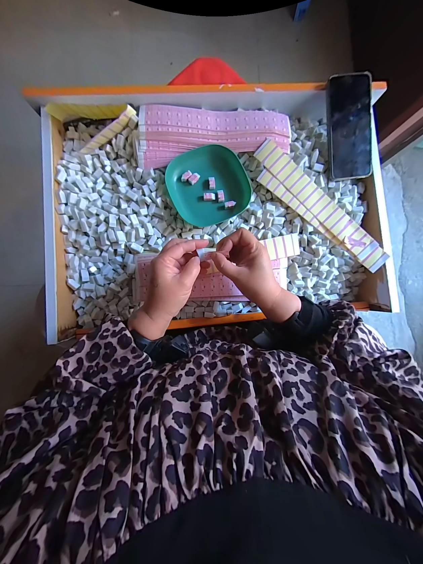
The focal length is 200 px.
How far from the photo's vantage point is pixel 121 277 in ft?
1.18

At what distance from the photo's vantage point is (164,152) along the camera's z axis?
0.36 meters

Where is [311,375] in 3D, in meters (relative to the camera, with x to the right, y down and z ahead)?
(0.112, 0.106, 0.228)

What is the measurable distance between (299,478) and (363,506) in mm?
41

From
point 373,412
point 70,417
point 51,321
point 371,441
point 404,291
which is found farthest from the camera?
point 404,291

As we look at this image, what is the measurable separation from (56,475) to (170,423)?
9.7cm

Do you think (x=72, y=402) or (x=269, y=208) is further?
(x=269, y=208)

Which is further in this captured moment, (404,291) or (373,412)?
(404,291)

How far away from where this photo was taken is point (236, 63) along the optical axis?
102.5cm

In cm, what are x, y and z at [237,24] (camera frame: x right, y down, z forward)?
(12.2, -121.2, 95.3)

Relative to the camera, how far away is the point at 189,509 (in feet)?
0.47

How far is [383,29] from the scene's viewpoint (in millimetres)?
787

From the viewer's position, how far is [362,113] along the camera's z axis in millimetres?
347

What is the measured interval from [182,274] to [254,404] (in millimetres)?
166

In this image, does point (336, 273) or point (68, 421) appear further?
point (336, 273)

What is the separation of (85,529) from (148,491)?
0.131ft

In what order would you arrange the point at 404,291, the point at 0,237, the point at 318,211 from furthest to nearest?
1. the point at 404,291
2. the point at 0,237
3. the point at 318,211

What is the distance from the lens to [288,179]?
361 millimetres

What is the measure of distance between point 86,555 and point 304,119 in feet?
2.04

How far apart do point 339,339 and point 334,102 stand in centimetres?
39.0

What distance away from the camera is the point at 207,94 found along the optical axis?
34.7cm

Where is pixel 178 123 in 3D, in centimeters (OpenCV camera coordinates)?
(-5.7, -27.2, 34.8)

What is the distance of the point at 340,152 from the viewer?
0.36 m
